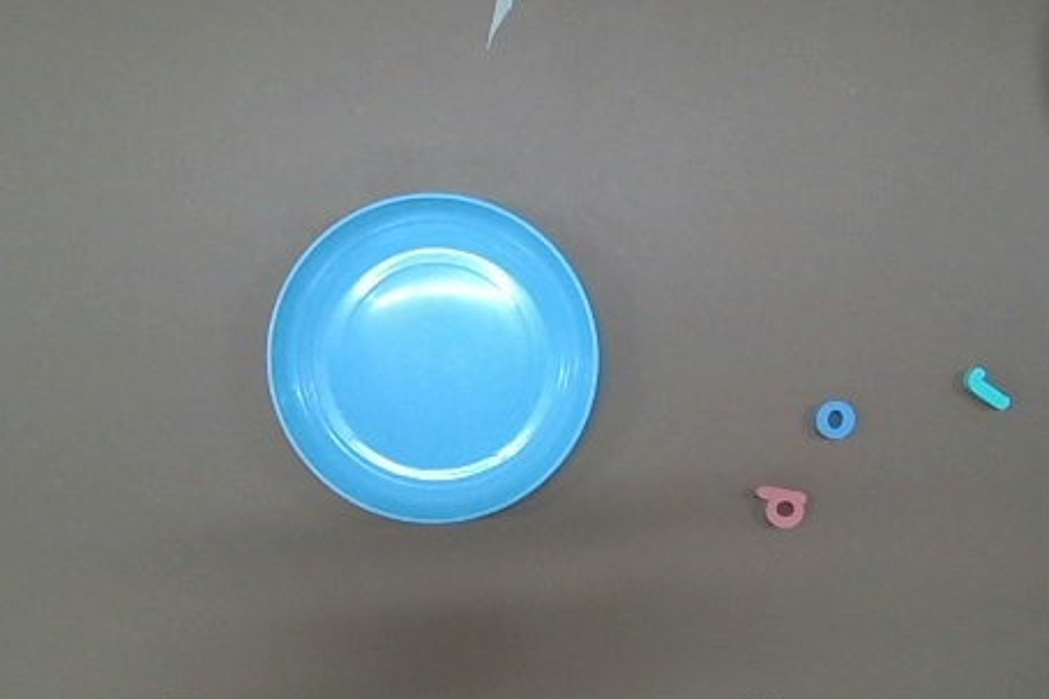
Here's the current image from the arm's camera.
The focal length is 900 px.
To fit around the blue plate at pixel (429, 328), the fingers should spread 197 millimetres.
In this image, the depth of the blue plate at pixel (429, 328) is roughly 552 millimetres.
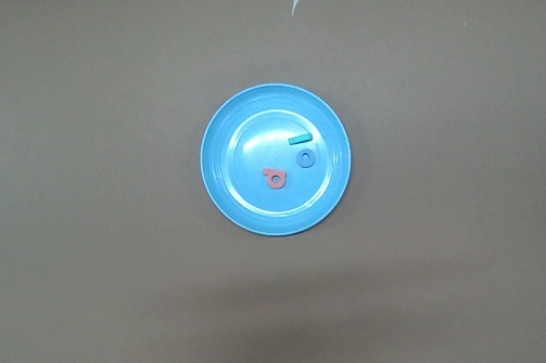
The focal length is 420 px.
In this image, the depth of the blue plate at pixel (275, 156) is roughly 569 millimetres.
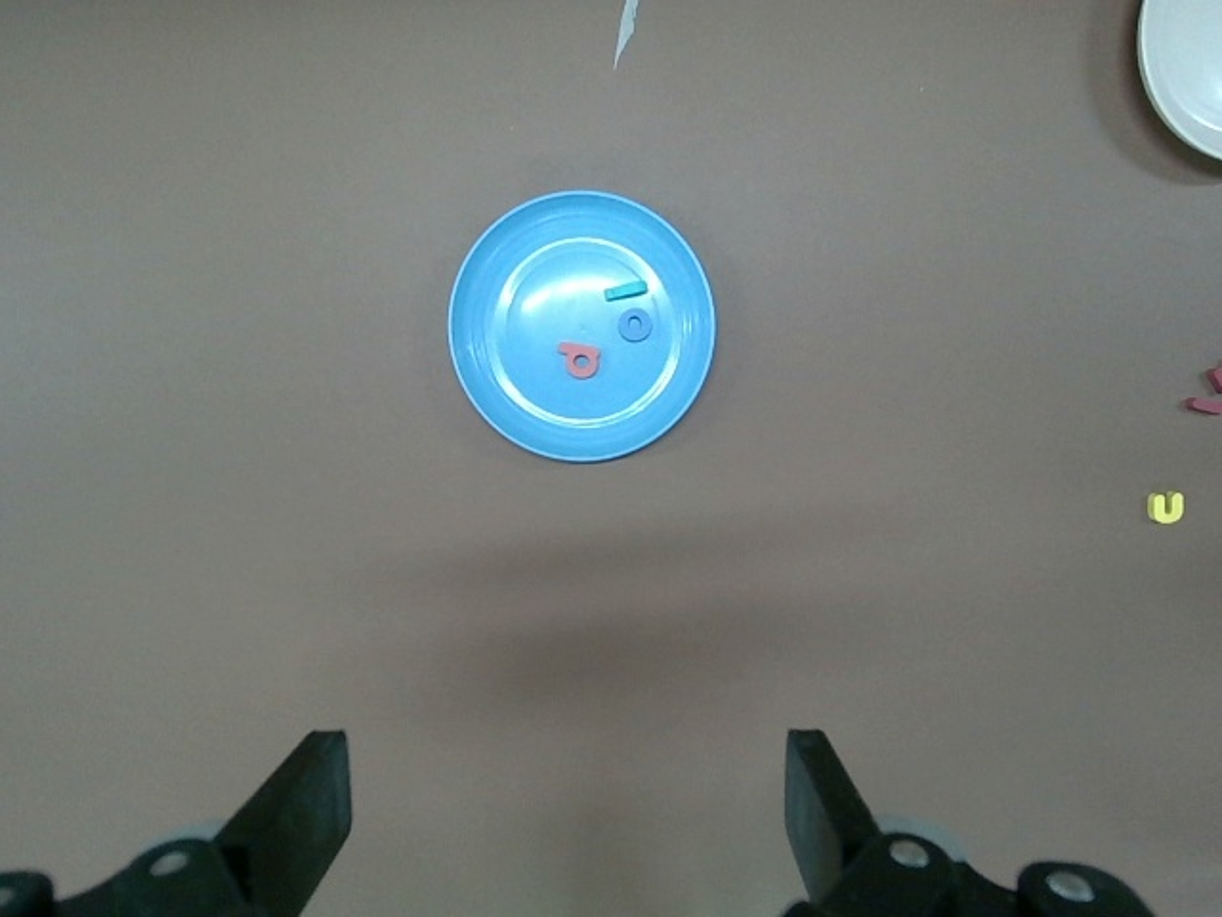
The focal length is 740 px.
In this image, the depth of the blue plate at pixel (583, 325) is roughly 566 millimetres.
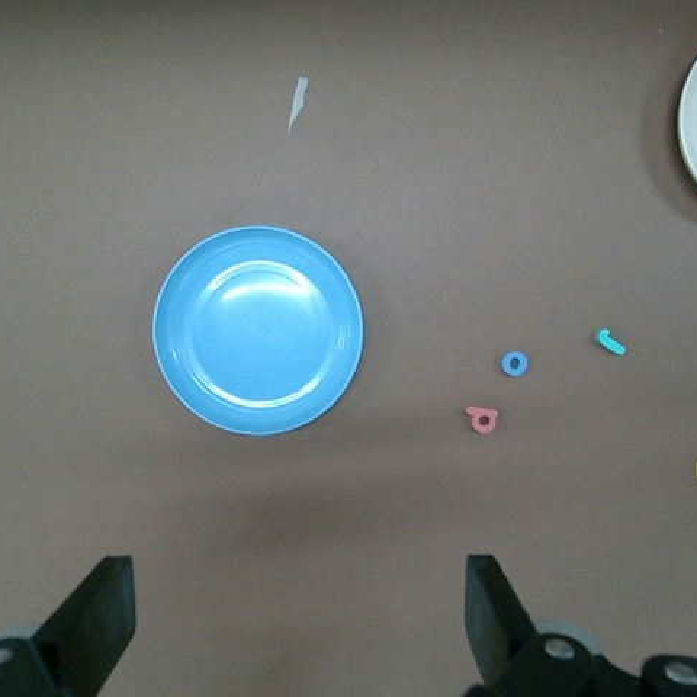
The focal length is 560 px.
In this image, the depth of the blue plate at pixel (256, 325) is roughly 549 millimetres.
